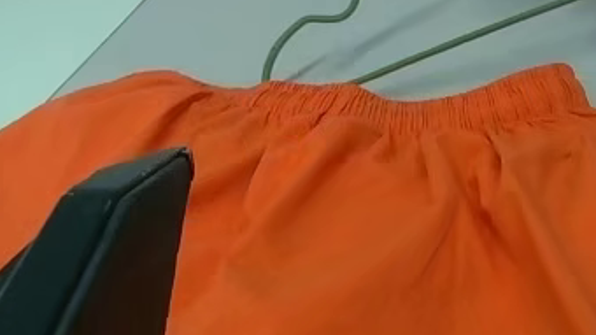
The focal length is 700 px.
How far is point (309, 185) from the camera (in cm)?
31.5
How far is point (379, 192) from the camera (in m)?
0.310
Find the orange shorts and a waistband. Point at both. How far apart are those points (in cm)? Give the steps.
Orange shorts: at (430, 318), depth ~ 25.9 cm
Waistband: at (542, 92), depth ~ 33.3 cm
Gap in the image plane ~ 10.8 cm
Depth gap = 33.3 - 25.9 = 7.4 cm
Total distance = sqrt(gap in the image plane**2 + depth gap**2) = sqrt(10.8**2 + 7.4**2) = 13.1 cm
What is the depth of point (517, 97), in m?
0.334
